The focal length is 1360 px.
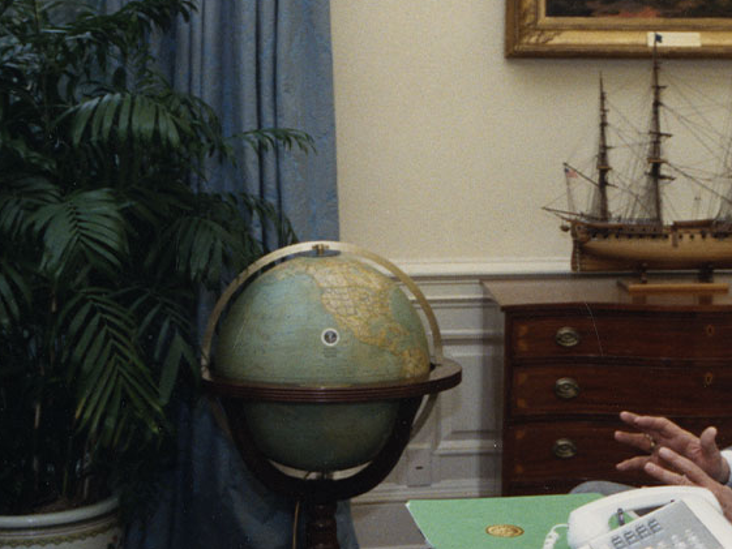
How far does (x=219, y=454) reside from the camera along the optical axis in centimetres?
444

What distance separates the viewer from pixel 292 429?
3.65 metres

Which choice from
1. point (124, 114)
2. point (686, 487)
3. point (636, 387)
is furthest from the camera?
point (636, 387)

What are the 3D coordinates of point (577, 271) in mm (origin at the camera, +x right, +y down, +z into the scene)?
(752, -9, 4874)

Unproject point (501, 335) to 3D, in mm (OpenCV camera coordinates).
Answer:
(435, 197, 4382)

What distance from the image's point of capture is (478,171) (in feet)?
16.2

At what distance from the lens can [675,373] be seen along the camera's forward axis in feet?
13.9

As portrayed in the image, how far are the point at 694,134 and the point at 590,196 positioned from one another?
0.44 meters

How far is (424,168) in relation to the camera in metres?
4.92

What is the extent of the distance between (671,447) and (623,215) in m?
2.27

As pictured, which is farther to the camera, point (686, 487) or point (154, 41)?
point (154, 41)

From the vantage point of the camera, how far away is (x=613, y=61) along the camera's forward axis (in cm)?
496

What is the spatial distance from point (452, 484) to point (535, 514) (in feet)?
8.64

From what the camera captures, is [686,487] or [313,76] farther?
[313,76]

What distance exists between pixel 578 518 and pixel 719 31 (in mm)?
3228

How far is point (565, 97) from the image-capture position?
495 centimetres

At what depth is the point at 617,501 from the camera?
6.90 feet

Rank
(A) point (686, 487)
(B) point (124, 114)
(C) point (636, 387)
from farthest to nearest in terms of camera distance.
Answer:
(C) point (636, 387) → (B) point (124, 114) → (A) point (686, 487)

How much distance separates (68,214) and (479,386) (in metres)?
2.00

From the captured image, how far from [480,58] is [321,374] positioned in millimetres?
1761

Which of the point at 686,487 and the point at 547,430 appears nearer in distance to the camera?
the point at 686,487

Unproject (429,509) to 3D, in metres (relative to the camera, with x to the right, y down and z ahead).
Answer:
(0.11, 0.41, 2.35)

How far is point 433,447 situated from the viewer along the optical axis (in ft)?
16.1
